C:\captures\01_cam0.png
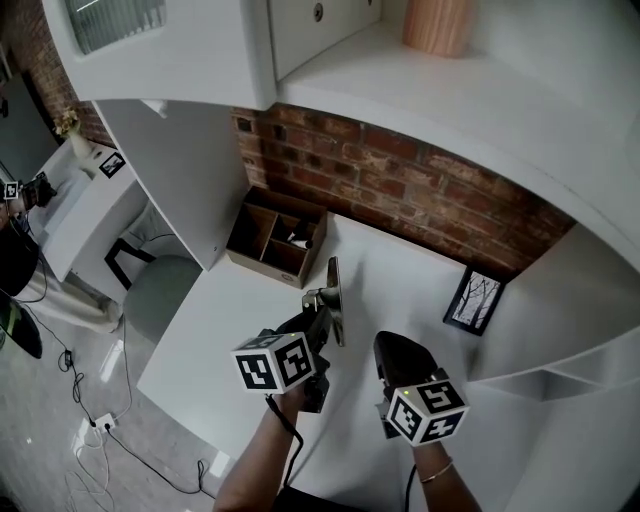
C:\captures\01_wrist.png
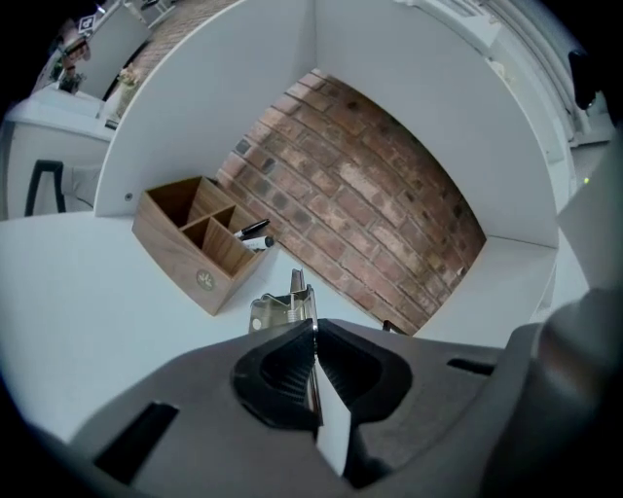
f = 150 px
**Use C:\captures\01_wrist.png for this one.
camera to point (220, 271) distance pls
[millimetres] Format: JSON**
{"value_mm": 151}

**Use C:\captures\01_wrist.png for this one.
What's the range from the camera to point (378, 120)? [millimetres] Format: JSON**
{"value_mm": 319}

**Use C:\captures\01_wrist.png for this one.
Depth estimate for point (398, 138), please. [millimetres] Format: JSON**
{"value_mm": 326}

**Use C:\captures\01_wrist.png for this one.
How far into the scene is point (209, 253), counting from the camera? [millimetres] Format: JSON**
{"value_mm": 203}

